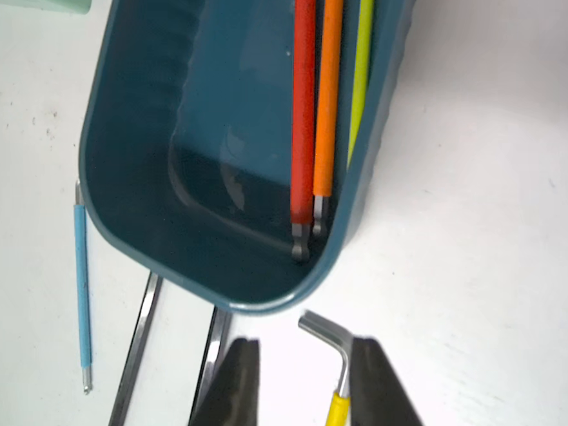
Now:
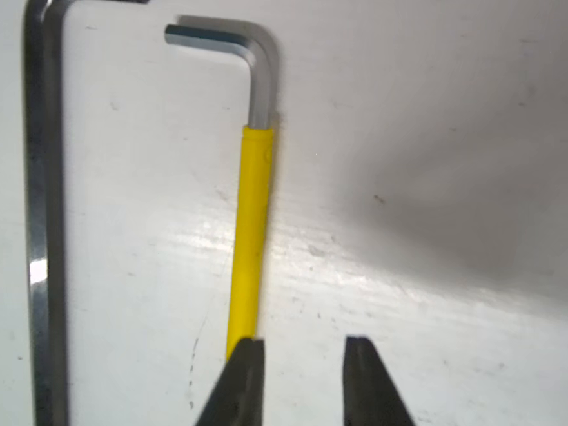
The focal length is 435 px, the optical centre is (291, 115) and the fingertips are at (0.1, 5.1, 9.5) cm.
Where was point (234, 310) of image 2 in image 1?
out of view
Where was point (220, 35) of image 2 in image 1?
[328, 335]
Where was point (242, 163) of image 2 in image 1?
[329, 417]
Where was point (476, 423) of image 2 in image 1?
out of view
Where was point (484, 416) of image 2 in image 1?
out of view
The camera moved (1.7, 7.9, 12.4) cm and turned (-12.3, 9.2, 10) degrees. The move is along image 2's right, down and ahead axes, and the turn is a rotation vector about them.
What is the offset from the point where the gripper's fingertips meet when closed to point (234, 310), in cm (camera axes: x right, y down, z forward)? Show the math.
Same point in image 1: out of view, so can't triangulate
Estimated depth ≈ 14.1 cm
Right of the camera ≈ -1.9 cm
Down from the camera ≈ 5.9 cm
Offset = (right, down, depth) − fingertips = (-1.9, 5.9, 14.1) − (0.1, 5.1, 9.5) = (-2.0, 0.8, 4.6) cm
Would the fingertips close on that exact spot? no
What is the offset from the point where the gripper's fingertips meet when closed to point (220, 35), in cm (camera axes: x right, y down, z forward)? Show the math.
Same point in image 1: (328, 335)
Lens distortion: small, but non-square pixels can throw off triangulation
Estimated depth ≈ 12.9 cm
Right of the camera ≈ -2.1 cm
Down from the camera ≈ -2.2 cm
Offset = (right, down, depth) − fingertips = (-2.1, -2.2, 12.9) − (0.1, 5.1, 9.5) = (-2.2, -7.3, 3.4) cm
Would the fingertips close on that exact spot? no
